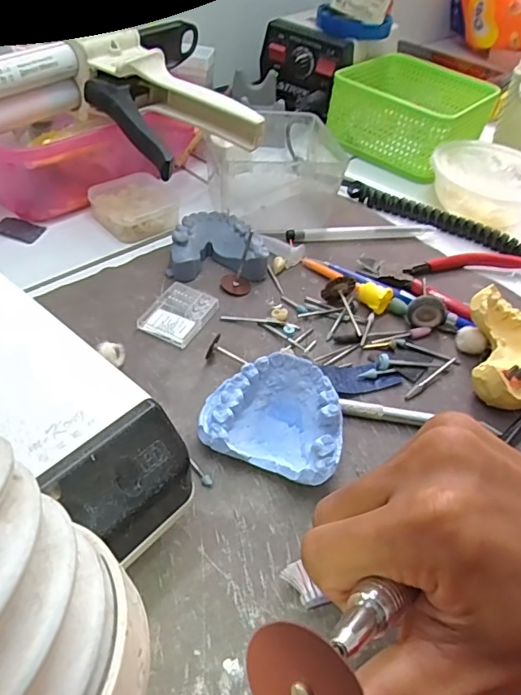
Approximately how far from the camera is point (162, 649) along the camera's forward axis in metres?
0.200

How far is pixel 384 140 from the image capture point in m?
0.498

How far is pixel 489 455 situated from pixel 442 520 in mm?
33

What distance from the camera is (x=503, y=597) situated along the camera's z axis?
0.142 m

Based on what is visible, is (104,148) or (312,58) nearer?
(104,148)

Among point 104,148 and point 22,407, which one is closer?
point 22,407

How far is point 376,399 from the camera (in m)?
0.299

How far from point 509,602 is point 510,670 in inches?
0.87

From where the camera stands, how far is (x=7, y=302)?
231 mm

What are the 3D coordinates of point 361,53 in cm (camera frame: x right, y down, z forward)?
(10.5, -30.6, 53.9)

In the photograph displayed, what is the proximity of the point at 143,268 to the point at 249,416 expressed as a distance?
0.150 meters

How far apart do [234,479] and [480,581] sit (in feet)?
0.443

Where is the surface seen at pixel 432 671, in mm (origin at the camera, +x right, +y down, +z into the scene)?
(49, 92, 147)

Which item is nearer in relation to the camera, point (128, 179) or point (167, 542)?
point (167, 542)

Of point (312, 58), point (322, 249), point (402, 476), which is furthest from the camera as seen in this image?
point (312, 58)

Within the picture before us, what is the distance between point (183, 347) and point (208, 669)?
0.169 metres

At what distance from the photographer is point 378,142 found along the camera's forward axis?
0.503 meters

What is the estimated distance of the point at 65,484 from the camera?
0.173 m

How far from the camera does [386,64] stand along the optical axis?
1.863ft

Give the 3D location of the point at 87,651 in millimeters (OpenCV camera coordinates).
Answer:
(-29, 51, 86)

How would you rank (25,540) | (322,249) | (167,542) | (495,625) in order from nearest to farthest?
1. (25,540)
2. (495,625)
3. (167,542)
4. (322,249)

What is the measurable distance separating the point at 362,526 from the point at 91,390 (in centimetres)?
11.1

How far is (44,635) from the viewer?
77 millimetres
